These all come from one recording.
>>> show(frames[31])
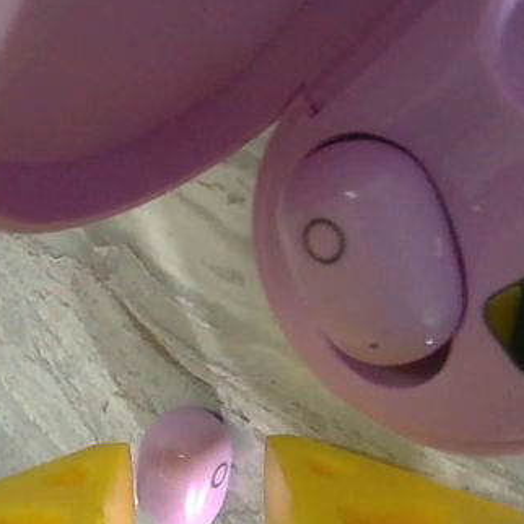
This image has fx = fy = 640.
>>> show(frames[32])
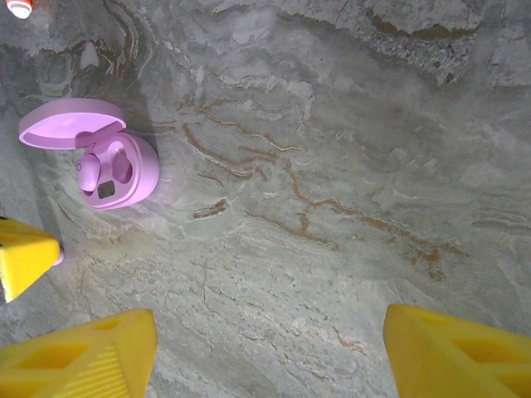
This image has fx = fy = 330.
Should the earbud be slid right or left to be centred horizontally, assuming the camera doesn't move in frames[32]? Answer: Right
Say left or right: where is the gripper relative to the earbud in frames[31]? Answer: Left
